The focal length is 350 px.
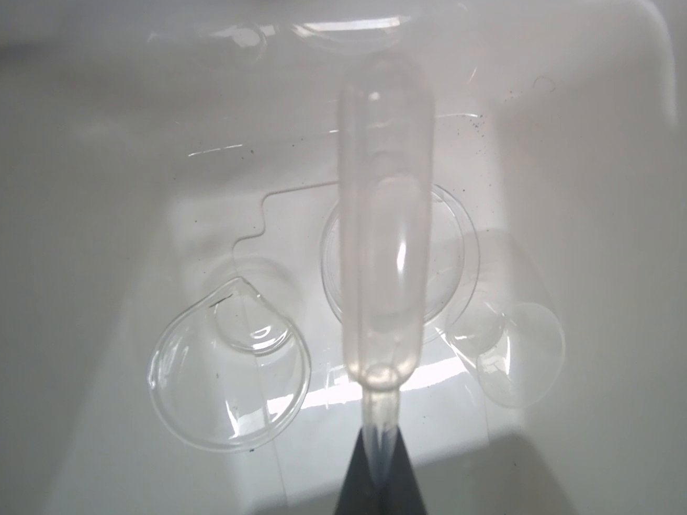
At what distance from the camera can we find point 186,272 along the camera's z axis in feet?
0.67

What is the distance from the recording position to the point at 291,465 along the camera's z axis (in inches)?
8.94

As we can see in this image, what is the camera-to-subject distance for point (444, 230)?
8.27 inches

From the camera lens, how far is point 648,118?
111 millimetres

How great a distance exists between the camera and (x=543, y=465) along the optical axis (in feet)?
0.73

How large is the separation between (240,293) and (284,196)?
5.6 cm

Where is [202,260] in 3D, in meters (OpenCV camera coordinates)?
(-0.076, 0.001, 0.202)

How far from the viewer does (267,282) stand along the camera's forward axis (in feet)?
0.68

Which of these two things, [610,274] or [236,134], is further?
[236,134]

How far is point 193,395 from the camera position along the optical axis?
215 millimetres

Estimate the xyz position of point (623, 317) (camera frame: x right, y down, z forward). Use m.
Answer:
(0.119, 0.024, 0.139)

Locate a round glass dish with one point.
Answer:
(446, 256)

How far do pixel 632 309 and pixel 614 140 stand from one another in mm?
64

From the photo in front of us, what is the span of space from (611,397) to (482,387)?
85 millimetres

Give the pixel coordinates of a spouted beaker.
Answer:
(228, 370)

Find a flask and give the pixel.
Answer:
[521, 349]

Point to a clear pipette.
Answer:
(385, 213)

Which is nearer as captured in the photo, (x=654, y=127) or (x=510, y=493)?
(x=654, y=127)

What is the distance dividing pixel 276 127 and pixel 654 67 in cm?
16.5

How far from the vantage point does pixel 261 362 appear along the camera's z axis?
215 mm

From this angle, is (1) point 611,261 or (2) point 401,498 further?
(1) point 611,261
